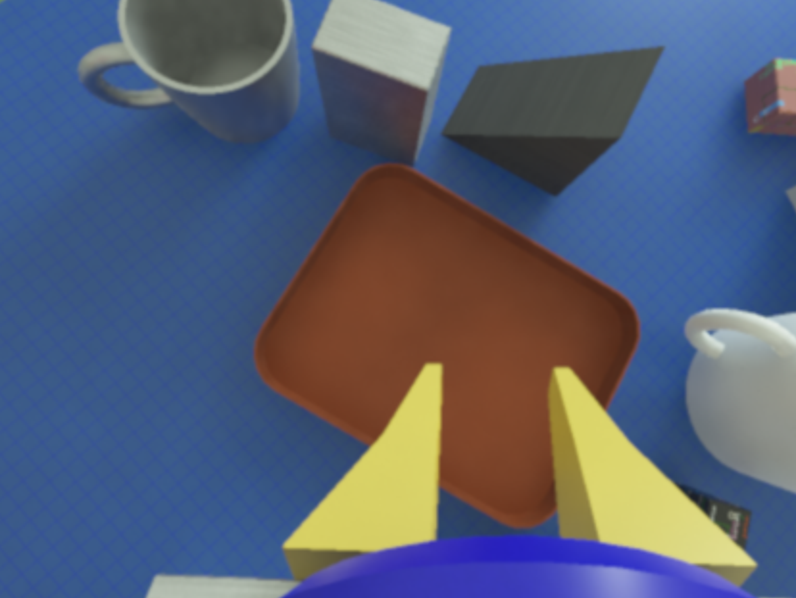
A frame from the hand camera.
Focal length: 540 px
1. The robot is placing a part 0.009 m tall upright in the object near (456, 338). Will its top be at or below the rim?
Yes.
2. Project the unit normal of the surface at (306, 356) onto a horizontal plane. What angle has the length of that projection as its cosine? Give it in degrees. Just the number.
90
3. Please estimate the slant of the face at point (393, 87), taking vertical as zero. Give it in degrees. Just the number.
1
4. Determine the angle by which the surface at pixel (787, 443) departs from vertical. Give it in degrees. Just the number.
1
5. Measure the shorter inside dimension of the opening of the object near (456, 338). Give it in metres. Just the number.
0.138
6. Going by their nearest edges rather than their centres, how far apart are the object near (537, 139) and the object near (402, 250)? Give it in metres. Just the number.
0.036
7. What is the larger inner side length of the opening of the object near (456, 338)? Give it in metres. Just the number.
0.180
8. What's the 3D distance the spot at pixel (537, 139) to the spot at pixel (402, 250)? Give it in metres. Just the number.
0.099
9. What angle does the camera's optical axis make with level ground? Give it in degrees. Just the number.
83
